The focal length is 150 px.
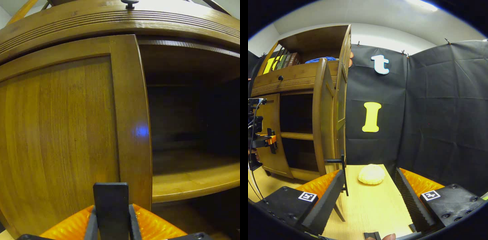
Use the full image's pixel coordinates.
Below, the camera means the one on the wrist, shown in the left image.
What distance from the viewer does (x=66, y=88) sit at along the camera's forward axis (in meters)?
0.158

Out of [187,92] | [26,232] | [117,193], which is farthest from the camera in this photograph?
[187,92]

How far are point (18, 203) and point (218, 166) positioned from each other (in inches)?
13.90

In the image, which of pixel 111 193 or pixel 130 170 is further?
pixel 130 170

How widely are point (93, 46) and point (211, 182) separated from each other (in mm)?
255

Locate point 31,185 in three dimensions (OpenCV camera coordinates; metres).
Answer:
(-0.119, 0.097, 0.151)

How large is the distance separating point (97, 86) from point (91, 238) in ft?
0.538

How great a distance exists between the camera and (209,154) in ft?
1.064

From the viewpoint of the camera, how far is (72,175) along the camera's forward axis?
0.494 feet

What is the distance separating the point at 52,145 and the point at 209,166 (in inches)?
10.49

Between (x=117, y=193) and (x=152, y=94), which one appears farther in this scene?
(x=152, y=94)

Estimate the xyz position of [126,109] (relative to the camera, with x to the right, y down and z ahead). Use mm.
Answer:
(7, -12, 152)

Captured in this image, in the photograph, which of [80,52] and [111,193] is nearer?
[111,193]

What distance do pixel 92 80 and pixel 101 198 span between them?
13.9 cm

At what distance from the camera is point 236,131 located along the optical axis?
0.978 ft

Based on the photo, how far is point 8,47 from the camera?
16.5cm

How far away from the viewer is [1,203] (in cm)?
14.7

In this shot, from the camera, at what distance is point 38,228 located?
0.472 ft

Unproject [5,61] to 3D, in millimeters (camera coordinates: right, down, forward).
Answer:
(-185, -119, 168)

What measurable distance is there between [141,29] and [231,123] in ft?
1.175

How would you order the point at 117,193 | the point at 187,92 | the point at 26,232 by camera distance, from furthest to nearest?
the point at 187,92
the point at 26,232
the point at 117,193

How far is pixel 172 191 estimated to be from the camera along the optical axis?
0.151m

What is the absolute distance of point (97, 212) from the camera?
0.351 ft
